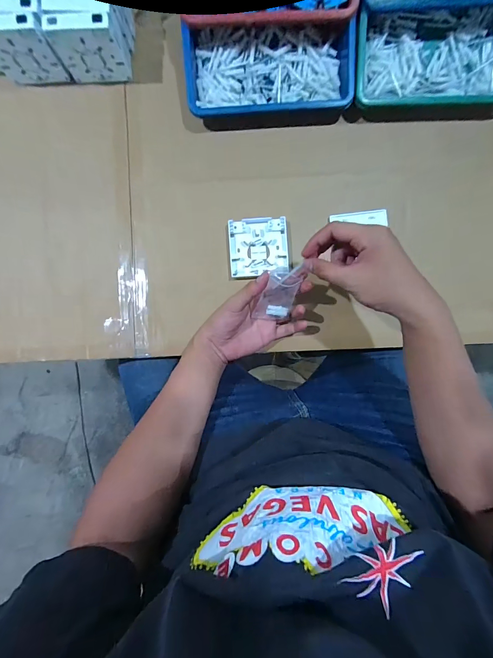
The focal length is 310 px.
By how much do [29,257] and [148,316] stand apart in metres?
0.219

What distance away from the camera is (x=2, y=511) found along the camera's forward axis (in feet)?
3.999

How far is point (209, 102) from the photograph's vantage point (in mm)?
453

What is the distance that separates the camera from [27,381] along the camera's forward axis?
46.82 inches

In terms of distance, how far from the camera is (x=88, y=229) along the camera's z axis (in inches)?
19.69

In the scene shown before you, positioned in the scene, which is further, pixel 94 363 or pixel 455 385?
pixel 94 363

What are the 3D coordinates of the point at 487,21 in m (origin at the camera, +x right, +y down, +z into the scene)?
(0.334, -0.426, 0.429)

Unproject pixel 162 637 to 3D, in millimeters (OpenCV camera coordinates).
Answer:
(-55, 200, 201)

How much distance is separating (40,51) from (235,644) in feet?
2.220

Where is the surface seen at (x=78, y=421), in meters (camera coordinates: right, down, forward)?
(-0.655, 0.360, 1.204)

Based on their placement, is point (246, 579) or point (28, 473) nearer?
point (246, 579)

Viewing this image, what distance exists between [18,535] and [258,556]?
1.494 metres

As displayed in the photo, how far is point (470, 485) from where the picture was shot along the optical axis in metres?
0.328

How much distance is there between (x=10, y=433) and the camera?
1.192 metres

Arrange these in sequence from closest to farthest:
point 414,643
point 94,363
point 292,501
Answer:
point 414,643
point 292,501
point 94,363

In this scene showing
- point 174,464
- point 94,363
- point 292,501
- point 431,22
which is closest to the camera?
point 292,501

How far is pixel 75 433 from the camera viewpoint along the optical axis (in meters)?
1.206

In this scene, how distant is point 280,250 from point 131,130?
0.294 metres

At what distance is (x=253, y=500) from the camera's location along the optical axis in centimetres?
29.8

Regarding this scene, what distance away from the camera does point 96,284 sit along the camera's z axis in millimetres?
501

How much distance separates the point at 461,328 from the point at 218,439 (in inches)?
15.77

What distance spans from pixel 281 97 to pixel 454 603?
0.581 m
